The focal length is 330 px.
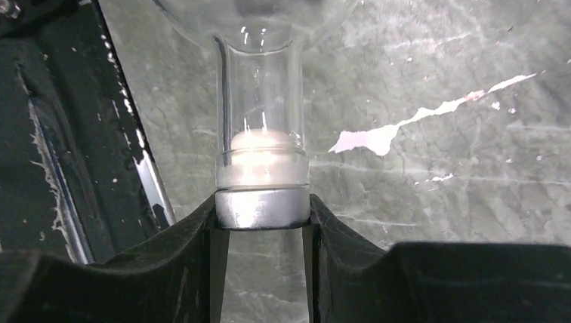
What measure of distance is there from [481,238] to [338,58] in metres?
0.127

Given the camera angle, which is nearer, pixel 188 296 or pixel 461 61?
pixel 188 296

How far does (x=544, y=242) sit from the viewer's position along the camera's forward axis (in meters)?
0.175

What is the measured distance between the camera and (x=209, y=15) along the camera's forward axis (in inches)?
5.11

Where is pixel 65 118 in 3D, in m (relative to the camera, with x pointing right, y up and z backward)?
(-0.140, 0.028, -0.205)

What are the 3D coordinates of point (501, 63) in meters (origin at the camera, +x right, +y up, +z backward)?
(0.117, 0.053, -0.175)

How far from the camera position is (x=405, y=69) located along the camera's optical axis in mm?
182

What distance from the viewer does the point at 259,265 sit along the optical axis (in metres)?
0.195

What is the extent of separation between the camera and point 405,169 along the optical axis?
18.3 centimetres

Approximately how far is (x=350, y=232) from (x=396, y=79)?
11.6cm

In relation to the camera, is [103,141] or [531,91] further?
[103,141]

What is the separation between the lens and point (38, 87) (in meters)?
0.206

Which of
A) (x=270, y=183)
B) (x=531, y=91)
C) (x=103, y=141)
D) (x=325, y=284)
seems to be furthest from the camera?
(x=103, y=141)

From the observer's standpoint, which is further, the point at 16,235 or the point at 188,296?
the point at 16,235

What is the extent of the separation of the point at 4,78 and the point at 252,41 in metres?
0.187

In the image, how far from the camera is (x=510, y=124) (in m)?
0.176

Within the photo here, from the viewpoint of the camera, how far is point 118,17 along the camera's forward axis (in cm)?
20.2

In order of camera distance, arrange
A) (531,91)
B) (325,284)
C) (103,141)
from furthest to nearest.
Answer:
(103,141) → (531,91) → (325,284)

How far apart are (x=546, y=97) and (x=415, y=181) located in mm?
81

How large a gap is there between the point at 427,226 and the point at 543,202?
0.202 ft

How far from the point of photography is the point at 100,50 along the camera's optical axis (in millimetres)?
203

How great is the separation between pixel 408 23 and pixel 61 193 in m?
0.233

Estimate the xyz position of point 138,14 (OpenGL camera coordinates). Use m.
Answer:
(-0.091, 0.091, -0.200)
